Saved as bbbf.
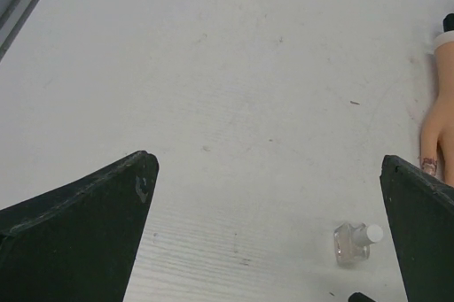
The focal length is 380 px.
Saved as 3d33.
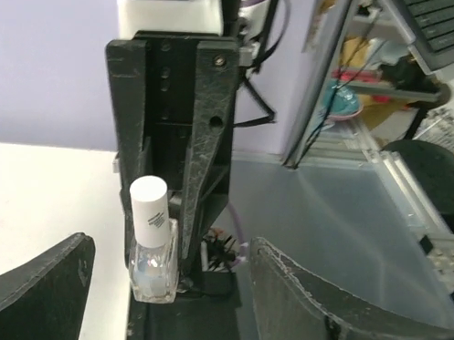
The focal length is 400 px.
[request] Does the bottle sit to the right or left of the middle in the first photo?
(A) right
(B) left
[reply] A
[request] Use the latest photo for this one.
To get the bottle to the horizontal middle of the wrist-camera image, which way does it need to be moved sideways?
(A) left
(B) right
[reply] B
